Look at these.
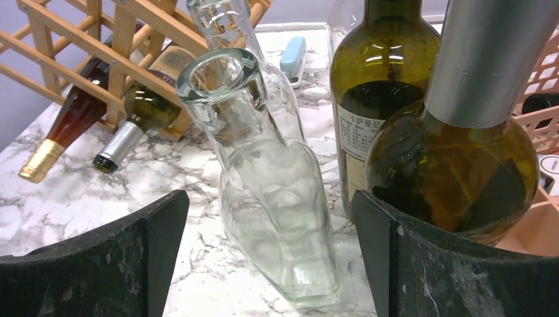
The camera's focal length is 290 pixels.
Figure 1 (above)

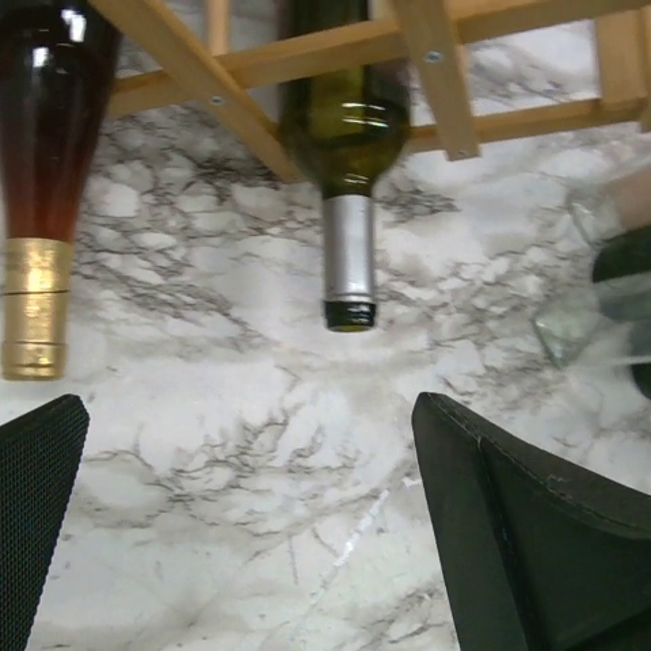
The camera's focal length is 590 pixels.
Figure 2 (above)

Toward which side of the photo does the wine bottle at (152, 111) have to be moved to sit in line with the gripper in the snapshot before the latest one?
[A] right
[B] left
A
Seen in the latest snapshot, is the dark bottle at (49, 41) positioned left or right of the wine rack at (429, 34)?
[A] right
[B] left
B
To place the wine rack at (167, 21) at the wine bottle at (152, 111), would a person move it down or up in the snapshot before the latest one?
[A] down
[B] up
A
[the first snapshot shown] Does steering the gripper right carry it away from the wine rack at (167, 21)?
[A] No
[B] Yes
B
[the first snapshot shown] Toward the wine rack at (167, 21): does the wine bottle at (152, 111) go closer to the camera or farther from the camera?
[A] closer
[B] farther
A
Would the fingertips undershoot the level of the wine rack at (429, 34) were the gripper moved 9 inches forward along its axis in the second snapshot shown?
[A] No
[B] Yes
A
